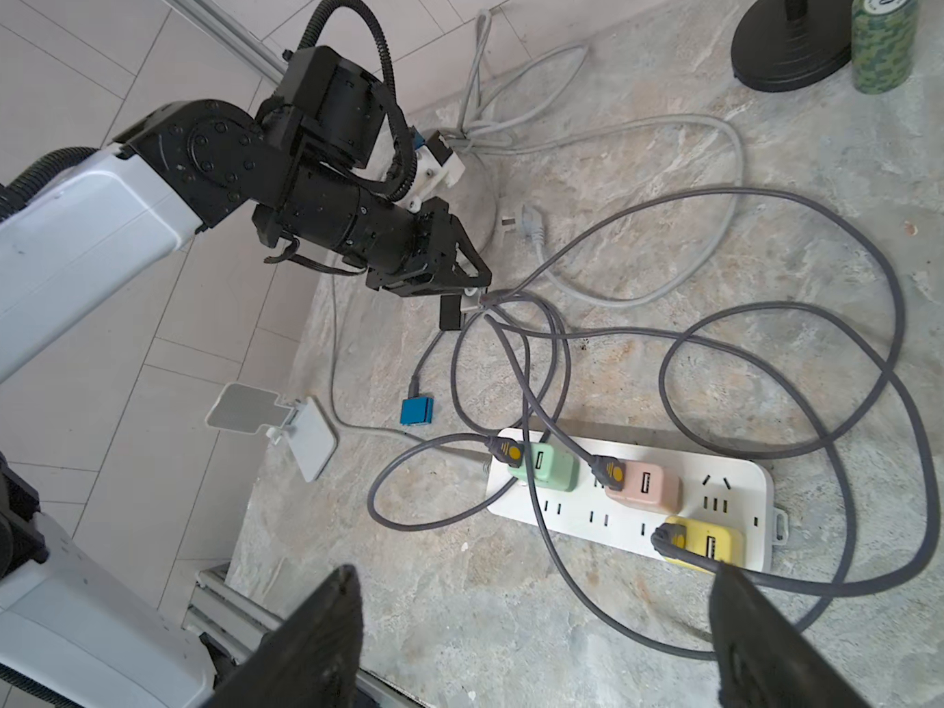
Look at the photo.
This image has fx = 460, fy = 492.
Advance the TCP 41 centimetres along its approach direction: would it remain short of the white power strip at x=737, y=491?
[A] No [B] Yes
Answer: A
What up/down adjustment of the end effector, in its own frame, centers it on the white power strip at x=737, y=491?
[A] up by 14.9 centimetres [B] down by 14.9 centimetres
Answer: B
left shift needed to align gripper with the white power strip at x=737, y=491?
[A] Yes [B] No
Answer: B
